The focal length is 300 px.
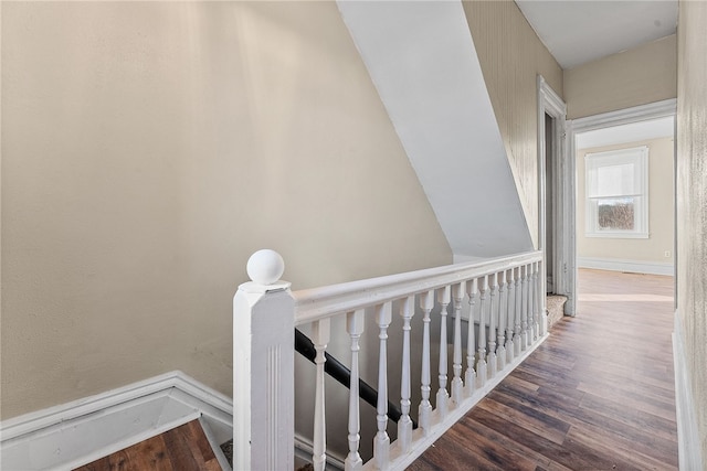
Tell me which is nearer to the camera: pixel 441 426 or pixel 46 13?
pixel 46 13

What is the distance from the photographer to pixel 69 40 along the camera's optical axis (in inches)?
39.6

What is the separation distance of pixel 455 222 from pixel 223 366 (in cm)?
202

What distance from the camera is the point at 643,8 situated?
88.8 inches

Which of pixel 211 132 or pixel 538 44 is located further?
pixel 538 44

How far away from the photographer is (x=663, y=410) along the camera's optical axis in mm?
1534

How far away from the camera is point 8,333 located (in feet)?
3.01

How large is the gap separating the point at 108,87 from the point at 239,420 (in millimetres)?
1188

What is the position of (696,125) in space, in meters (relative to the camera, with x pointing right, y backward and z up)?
(1.09, -0.97, 0.35)

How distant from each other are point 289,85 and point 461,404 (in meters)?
1.85

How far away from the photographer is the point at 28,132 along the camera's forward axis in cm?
94

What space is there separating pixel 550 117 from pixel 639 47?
80 centimetres

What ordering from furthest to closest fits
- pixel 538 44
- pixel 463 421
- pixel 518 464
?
pixel 538 44, pixel 463 421, pixel 518 464

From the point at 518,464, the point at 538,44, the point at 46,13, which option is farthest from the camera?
the point at 538,44

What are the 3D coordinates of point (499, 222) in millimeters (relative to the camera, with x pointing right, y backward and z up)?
(1142, -2379, 103)

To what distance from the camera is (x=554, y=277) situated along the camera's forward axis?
3225 millimetres

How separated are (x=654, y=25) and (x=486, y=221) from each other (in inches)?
81.2

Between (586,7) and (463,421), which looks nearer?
(463,421)

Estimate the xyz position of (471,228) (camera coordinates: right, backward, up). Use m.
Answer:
(0.99, -2.57, 0.06)

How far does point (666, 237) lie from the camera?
539 cm

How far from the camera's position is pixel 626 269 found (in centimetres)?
578

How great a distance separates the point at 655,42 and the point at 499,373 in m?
3.12

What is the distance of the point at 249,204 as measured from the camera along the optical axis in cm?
144
